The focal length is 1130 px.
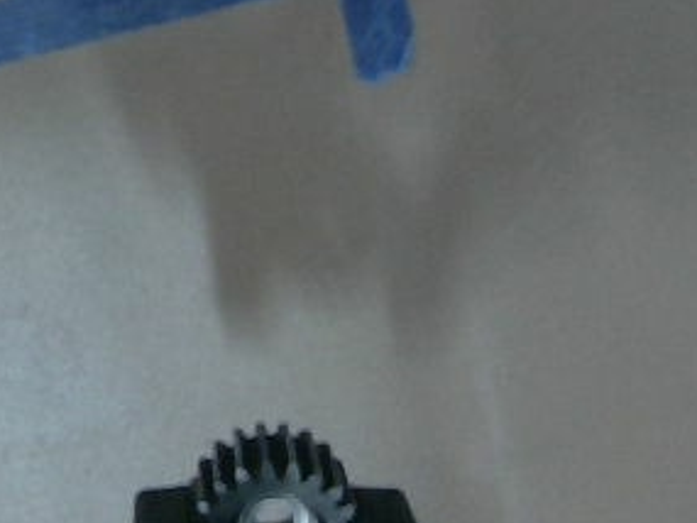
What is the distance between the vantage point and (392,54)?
0.172m

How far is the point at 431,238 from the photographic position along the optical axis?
185 mm

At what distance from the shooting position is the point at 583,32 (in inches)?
6.86

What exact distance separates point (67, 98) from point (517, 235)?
7.5 cm

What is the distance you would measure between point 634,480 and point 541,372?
0.027m

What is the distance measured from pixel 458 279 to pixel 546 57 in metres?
0.038

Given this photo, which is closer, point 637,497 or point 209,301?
point 209,301

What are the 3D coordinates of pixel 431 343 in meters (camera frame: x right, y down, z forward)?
(0.013, 0.013, 0.192)

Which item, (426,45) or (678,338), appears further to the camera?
(678,338)

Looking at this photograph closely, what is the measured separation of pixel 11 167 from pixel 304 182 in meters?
0.046

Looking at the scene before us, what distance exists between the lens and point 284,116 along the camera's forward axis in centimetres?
17.4

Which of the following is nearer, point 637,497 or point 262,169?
point 262,169

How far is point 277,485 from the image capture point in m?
0.148

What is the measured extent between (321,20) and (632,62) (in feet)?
0.157

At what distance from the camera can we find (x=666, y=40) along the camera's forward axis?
0.176m

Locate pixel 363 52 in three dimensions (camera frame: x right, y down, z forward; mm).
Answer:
(2, -32, 172)

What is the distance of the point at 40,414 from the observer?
19.0cm

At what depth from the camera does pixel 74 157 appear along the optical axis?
0.567 feet

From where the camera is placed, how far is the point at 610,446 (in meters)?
0.203

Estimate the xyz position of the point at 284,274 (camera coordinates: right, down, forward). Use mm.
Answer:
(-10, 2, 185)

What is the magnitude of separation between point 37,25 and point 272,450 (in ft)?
0.234
